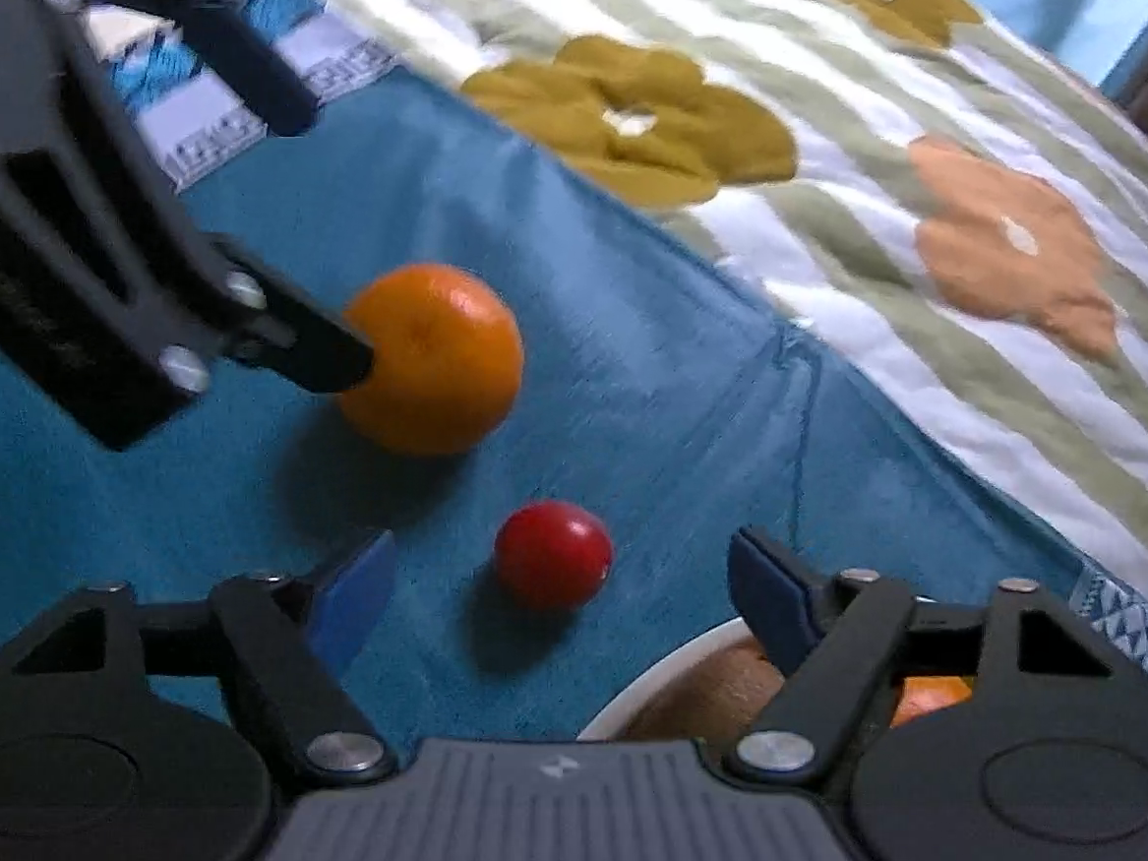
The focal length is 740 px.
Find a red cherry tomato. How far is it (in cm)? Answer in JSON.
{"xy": [555, 548], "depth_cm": 19.5}
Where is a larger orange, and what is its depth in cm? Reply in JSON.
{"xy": [440, 388], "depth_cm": 20.2}
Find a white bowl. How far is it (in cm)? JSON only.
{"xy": [615, 716], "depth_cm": 16.3}
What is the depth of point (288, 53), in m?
0.330
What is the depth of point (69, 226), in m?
0.085
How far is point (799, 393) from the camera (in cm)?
26.4
